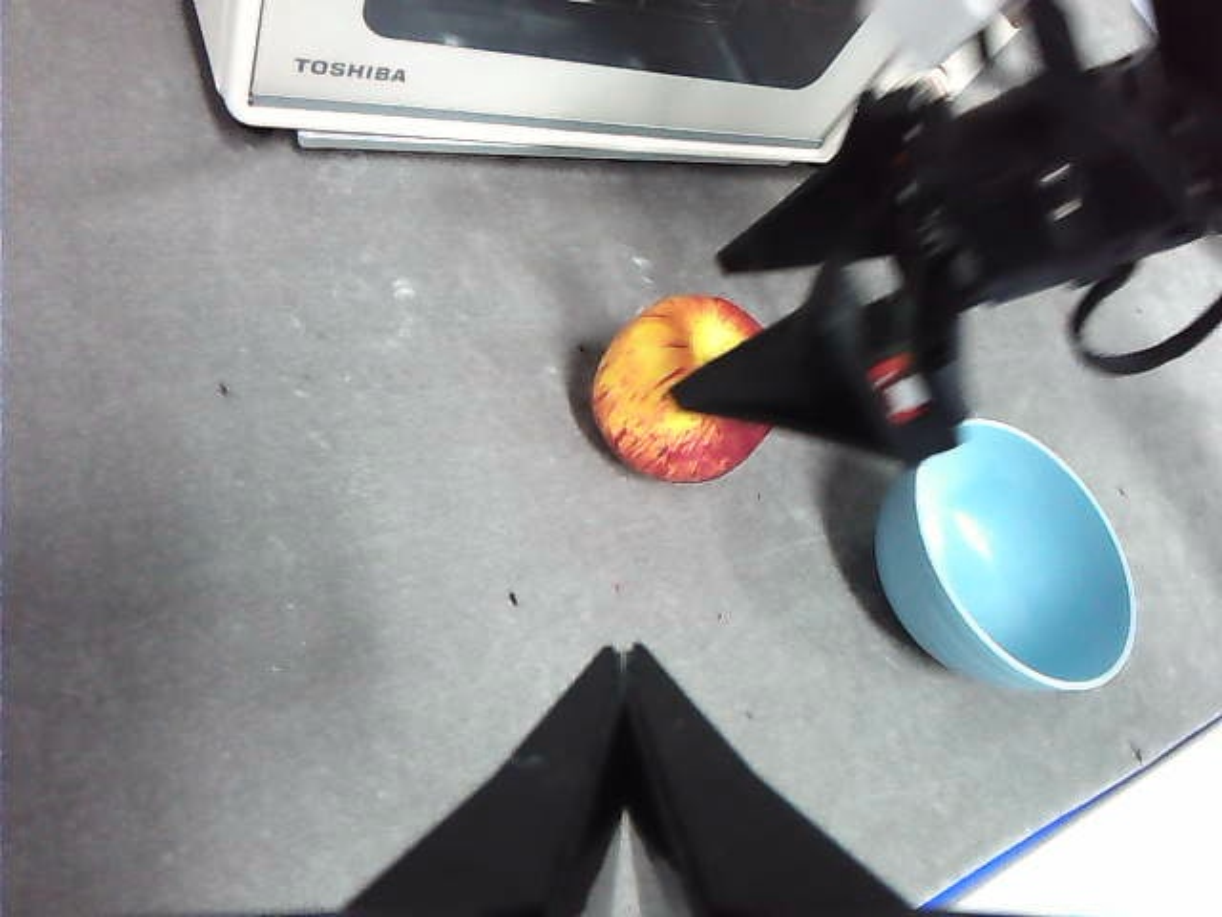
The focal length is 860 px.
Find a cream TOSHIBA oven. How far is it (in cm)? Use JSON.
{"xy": [556, 79], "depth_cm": 36.9}
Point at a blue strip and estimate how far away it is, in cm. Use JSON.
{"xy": [1018, 847], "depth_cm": 37.2}
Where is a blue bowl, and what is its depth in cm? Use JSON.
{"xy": [1007, 554], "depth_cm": 43.0}
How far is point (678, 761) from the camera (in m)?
0.09
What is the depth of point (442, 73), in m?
0.34
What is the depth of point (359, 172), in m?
0.38
